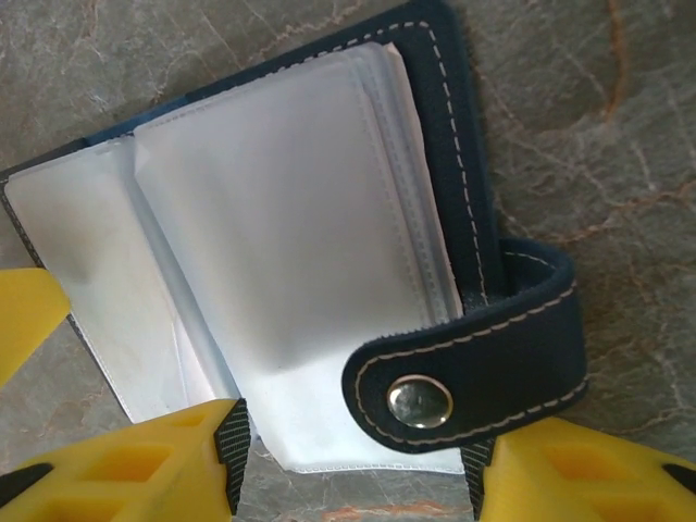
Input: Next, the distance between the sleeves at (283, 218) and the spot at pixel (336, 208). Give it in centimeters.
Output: 1.2 centimeters
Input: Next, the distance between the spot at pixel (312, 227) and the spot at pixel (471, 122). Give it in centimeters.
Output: 3.5 centimeters
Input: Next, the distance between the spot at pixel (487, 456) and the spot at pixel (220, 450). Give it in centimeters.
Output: 4.9 centimeters
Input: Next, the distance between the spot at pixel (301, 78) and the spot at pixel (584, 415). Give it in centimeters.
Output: 8.6 centimeters
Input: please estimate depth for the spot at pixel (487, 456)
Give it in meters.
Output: 0.077 meters
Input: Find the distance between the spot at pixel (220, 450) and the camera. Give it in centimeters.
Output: 7.7 centimeters
